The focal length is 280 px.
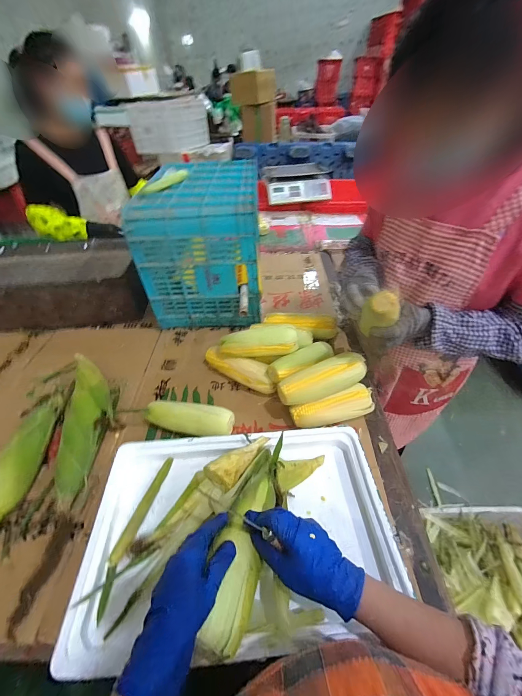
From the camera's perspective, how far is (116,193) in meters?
1.21

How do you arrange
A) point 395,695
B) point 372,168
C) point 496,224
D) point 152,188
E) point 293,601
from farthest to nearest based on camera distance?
point 152,188 → point 372,168 → point 496,224 → point 293,601 → point 395,695

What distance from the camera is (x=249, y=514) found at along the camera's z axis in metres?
0.40

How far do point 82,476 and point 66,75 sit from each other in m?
1.29

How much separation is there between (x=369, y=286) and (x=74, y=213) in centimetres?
135.4

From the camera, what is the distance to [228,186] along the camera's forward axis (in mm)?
751

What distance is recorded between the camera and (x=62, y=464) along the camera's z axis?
1.688 feet

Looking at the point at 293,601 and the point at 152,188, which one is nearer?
the point at 293,601

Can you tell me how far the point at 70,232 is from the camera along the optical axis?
3.895ft

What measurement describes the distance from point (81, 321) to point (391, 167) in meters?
0.94

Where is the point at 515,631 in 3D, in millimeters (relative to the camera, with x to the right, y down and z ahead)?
(699, 781, 782)

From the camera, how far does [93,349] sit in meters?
0.80

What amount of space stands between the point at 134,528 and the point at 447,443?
1722 millimetres

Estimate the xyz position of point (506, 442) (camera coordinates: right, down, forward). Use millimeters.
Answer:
(1376, 532, 1593)

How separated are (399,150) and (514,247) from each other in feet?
0.93

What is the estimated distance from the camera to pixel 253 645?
347 mm

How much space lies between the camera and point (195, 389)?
0.70 meters

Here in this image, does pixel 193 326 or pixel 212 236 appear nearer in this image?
pixel 212 236

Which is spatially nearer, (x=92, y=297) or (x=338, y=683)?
(x=338, y=683)

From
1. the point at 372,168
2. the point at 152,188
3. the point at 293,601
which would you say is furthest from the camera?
the point at 152,188

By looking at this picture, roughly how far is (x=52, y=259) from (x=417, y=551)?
1.15m

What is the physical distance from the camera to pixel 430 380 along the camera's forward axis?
0.73 meters

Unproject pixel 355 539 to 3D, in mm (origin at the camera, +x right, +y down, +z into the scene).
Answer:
(153, 308, 457)
